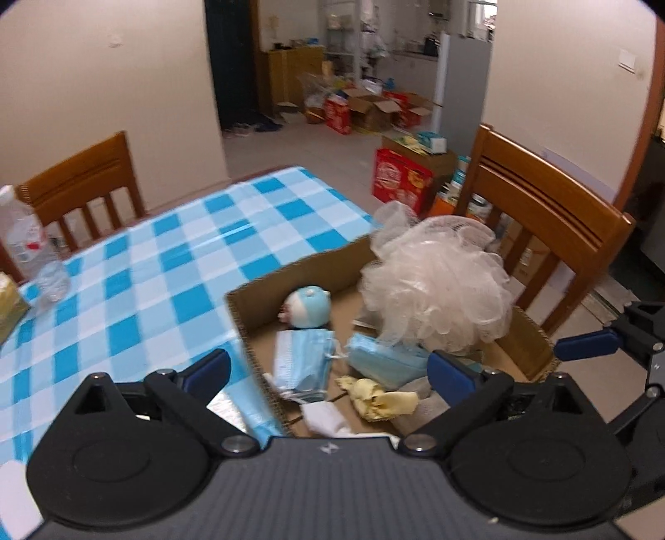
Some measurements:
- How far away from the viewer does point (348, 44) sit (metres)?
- About 3.008 m.
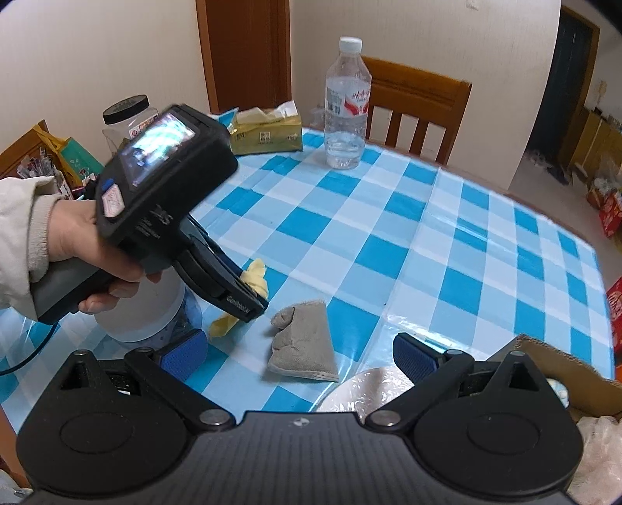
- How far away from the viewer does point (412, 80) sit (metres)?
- About 0.637 m.
